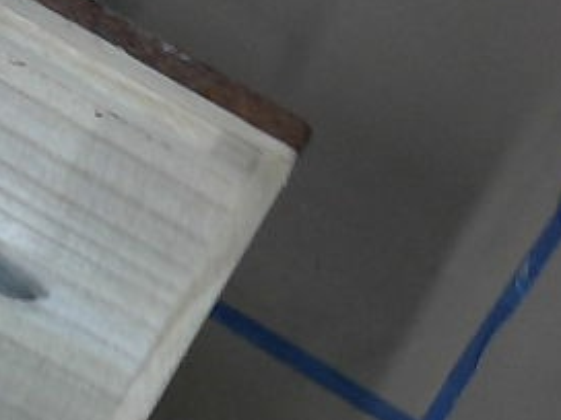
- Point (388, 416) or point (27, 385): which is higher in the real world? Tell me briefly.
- The one that's higher is point (27, 385).
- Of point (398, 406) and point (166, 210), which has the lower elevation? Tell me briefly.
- Of point (398, 406) and point (166, 210), point (398, 406) is lower.
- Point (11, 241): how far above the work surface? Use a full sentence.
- Relative to the work surface, the height of point (11, 241) is 11.5 centimetres.
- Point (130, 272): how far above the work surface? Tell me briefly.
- Point (130, 272) is 11.4 centimetres above the work surface.
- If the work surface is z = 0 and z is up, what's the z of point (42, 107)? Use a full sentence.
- Relative to the work surface, the height of point (42, 107) is 11.0 centimetres.
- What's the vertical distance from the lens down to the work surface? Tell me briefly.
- The camera is 44.5 centimetres above the work surface.
